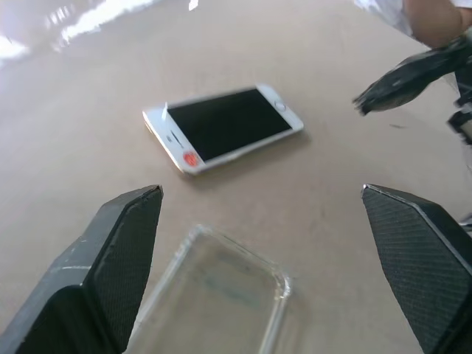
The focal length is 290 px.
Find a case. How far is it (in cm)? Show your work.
Location: (213, 295)
Endpoints: (155, 285), (278, 338)
Span in the image = sqrt((278 - 155)^2 + (338 - 285)^2) = 134 px
True span ≈ 6.8 cm
Depth = focal length * true span / span in the image = 290 * 6.8 / 134 = 14.7 cm
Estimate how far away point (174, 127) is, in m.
0.200
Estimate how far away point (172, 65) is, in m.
0.242
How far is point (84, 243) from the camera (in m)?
0.063
